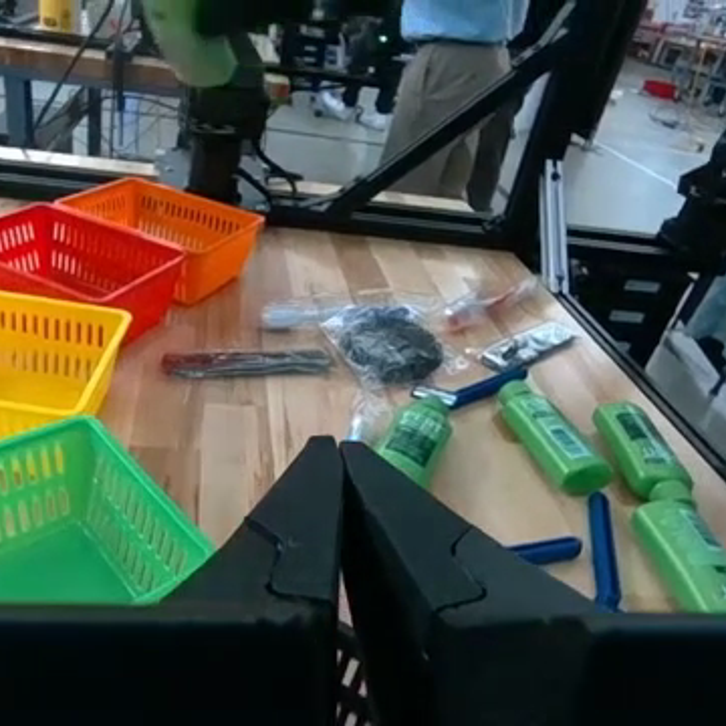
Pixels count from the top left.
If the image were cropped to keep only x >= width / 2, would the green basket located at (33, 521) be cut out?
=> yes
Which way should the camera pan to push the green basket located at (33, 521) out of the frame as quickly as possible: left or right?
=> right
